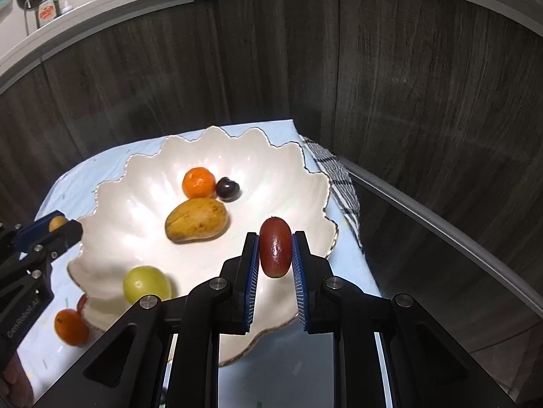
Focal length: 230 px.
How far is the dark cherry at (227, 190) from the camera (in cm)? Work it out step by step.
True size ~ 3.3 cm
Edge pixels: (216, 184), (239, 197)
Apparent size = sqrt((239 - 216)**2 + (197 - 184)**2) = 26 px
Depth = focal length * true size / apparent size = 230 * 3.3 / 26 = 29.2 cm
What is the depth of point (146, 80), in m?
0.465
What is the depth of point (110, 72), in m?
0.390
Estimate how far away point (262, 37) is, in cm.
40.2
